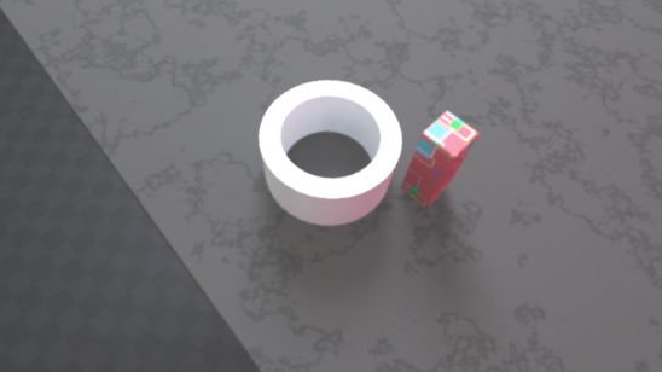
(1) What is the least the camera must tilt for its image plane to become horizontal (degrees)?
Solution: 29
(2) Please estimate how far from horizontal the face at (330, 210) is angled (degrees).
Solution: 90
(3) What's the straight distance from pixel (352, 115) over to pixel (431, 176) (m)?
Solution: 0.085
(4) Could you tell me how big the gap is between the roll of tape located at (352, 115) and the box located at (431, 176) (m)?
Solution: 0.010
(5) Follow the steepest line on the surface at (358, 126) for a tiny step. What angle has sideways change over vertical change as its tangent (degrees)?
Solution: 0
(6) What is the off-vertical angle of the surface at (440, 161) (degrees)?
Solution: 0
